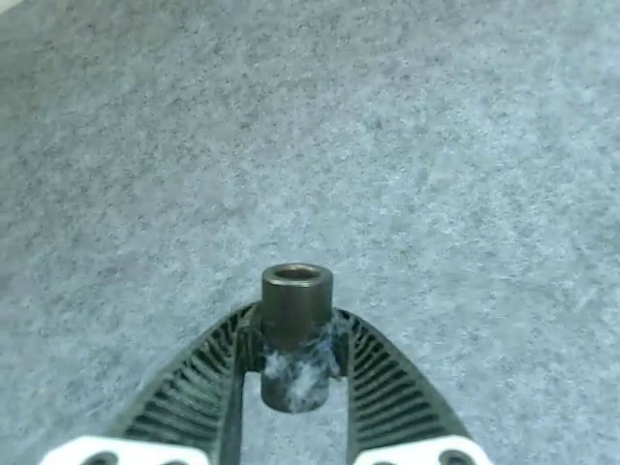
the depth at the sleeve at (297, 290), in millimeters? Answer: 103 millimeters
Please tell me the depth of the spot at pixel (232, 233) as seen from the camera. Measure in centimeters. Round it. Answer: 23 centimeters
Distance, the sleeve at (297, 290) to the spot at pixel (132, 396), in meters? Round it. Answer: 0.15 meters
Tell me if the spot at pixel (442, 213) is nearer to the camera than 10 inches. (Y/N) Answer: Y
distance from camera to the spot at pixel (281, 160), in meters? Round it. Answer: 0.24 meters
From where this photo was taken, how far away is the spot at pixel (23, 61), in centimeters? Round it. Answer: 30 centimeters
